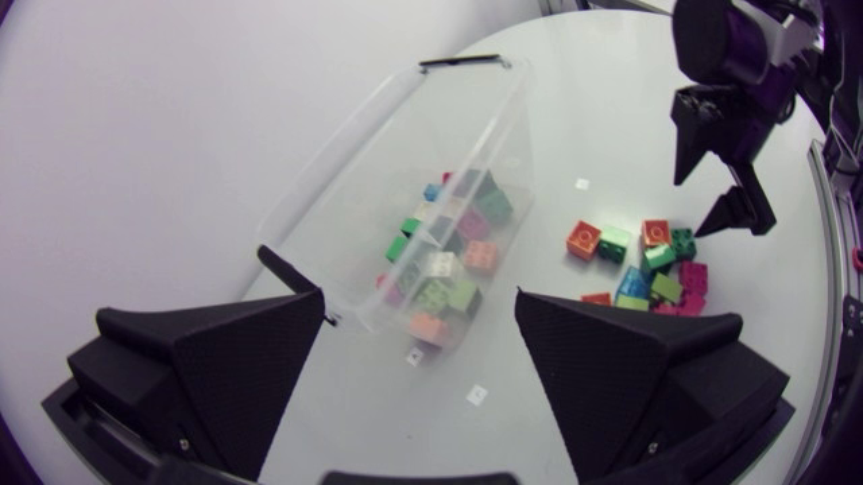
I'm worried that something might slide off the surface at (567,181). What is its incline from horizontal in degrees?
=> 0
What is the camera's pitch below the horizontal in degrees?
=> 49
